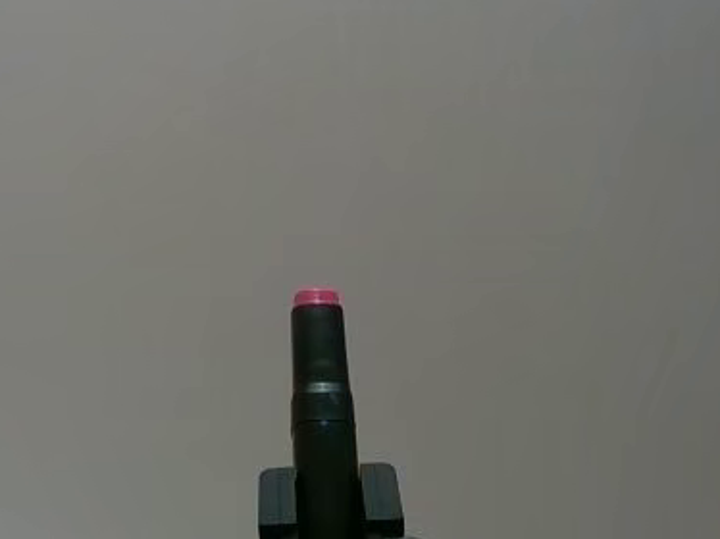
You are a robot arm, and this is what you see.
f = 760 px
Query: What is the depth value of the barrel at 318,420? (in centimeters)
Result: 15.1cm
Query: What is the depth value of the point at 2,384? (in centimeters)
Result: 37.5cm
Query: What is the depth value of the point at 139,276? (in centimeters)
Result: 36.1cm
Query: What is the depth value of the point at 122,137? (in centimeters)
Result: 35.9cm
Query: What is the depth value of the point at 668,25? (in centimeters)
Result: 32.2cm
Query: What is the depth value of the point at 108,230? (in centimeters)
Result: 36.2cm
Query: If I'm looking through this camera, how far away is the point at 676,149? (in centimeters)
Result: 32.4cm
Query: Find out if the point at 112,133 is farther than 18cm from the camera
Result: Yep
